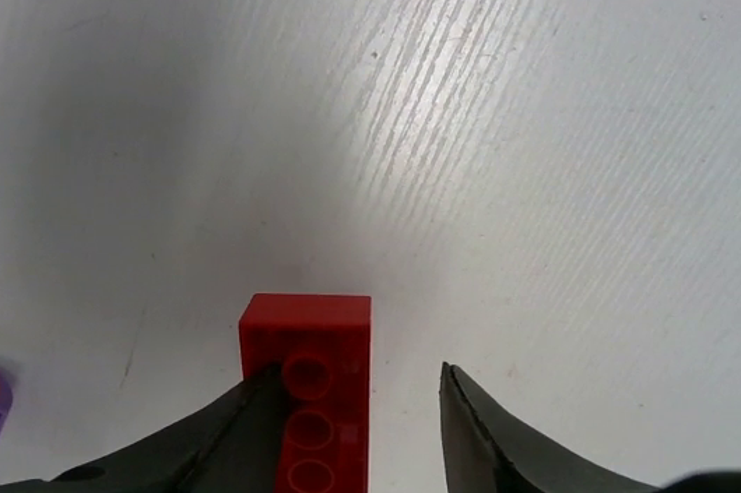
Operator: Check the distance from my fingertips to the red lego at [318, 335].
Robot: Estimated at 2.2 cm.
